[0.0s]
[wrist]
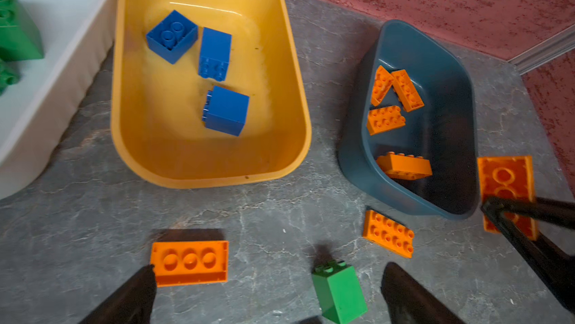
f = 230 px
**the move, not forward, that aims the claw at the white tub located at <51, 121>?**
6.5 inches to the left; 1.0 inches up.

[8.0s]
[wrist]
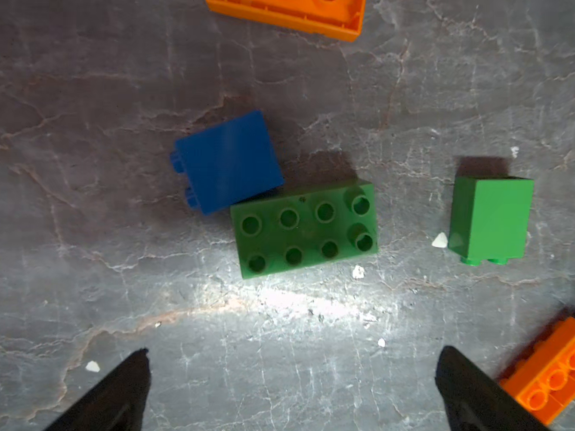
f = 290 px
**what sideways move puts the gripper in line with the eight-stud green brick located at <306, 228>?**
0.3 inches to the right.

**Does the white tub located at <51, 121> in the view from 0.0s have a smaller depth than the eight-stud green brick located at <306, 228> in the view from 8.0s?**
No.

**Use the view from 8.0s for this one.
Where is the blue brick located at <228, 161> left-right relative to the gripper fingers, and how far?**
1.0 inches to the left.

